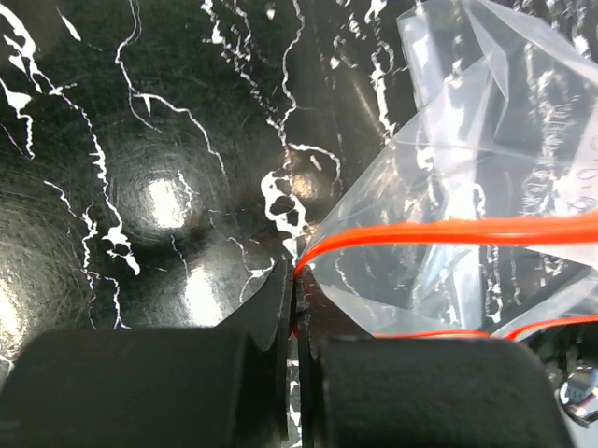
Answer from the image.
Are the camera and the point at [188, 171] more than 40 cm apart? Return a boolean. False
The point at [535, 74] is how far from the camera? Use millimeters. 343 mm.
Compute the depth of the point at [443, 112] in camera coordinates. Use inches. 11.3 in.
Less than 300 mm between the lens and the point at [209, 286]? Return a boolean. True
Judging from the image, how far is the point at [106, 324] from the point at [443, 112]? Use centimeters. 27.4 cm.
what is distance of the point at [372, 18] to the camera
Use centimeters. 24.2 cm.
